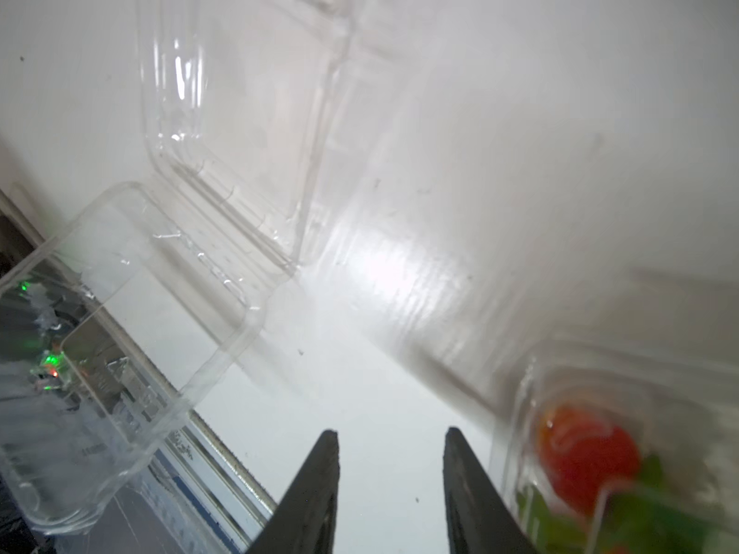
[request] Would you say the point at (225, 184) or the point at (557, 129) is farther from the camera?
[reply] It would be the point at (225, 184).
[request] Tell me the distance from the viewpoint to the berry-filled container located at (654, 431). Use cm.
[reply] 8.7 cm.
[request] Which is the closer of the two, the point at (50, 45) or the point at (659, 271)?
[reply] That would be the point at (659, 271).
